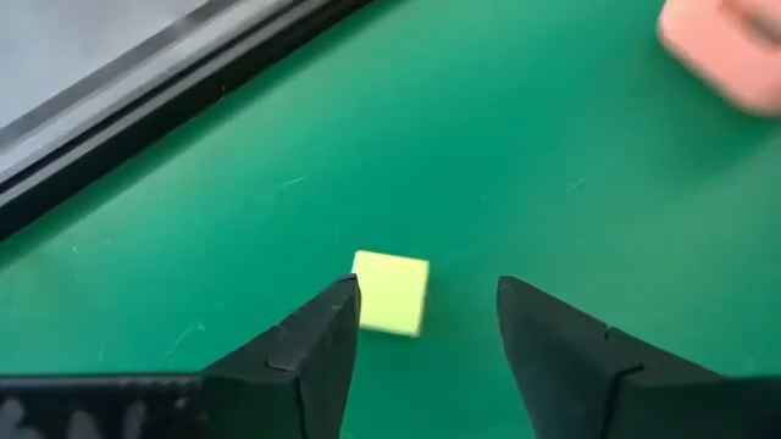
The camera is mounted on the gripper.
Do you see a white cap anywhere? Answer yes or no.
No
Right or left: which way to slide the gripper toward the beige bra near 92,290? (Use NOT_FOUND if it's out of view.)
NOT_FOUND
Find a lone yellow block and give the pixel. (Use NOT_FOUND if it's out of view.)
391,293
